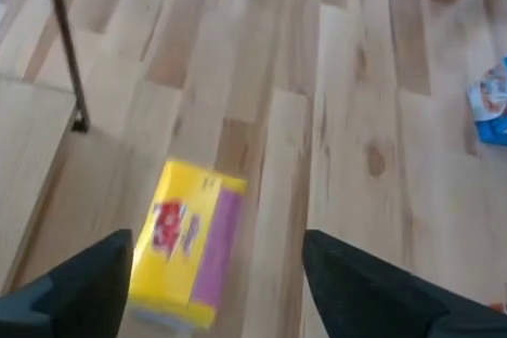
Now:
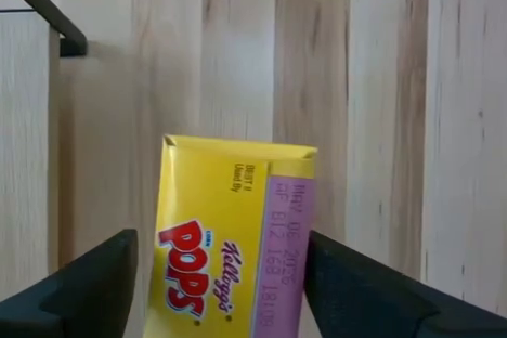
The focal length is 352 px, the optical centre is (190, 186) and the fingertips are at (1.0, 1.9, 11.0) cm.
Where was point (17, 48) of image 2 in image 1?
[47, 111]
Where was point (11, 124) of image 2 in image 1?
[24, 155]
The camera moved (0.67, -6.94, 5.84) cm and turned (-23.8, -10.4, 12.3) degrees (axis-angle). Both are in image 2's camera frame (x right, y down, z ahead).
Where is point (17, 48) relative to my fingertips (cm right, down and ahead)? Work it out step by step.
Same point in image 1: (47, 111)
Lens distortion: small
Corrected for the turn = (47, 111) rotated by (23.8, 10.4, -12.3) degrees = (69, -23)
Disparity in y = -23 − 48 = -71 px
Pixels from centre = -23 − 186 = -209 px
Depth = (focal length × move down − pixels from centre × move ahead) ÷ disparity = (352 × (-6.94) − (-209) × 5.84) ÷ (-71) = (-2442.88 − (-1220.56)) ÷ (-71) = -1222.32 ÷ (-71) = 17.2 cm
Right of the camera = (x − centre x) × depth ÷ focal length = (17 − 190) × 17.2 ÷ 352 = -8.5 cm
Down from the camera = (y − centre y) × depth ÷ focal length = (48 − 186) × 17.2 ÷ 352 = -6.7 cm
From the fingertips = (right, down, depth) − fingertips = (-8.5, -6.7, 17.2) − (1.0, 1.9, 11.0) = (-9.5, -8.6, 6.2) cm
If I closed now, would that point be between the fingertips? no
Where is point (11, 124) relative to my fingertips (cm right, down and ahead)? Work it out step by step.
Same point in image 1: (24, 155)
Lens distortion: small
Corrected for the turn = (24, 155) rotated by (23.8, 10.4, -12.3) degrees = (65, 35)
Disparity in y = 35 − 124 = -89 px
Pixels from centre = 35 − 186 = -151 px
Depth = (focal length × move down − pixels from centre × move ahead) ÷ disparity = (352 × (-6.94) − (-151) × 5.84) ÷ (-89) = (-2442.88 − (-881.84)) ÷ (-89) = -1561.04 ÷ (-89) = 17.5 cm
Right of the camera = (x − centre x) × depth ÷ focal length = (11 − 190) × 17.5 ÷ 352 = -8.9 cm
Down from the camera = (y − centre y) × depth ÷ focal length = (124 − 186) × 17.5 ÷ 352 = -3.1 cm
From the fingertips = (right, down, depth) − fingertips = (-8.9, -3.1, 17.5) − (1.0, 1.9, 11.0) = (-9.9, -5.0, 6.5) cm
If I closed now, would that point be between the fingertips? no
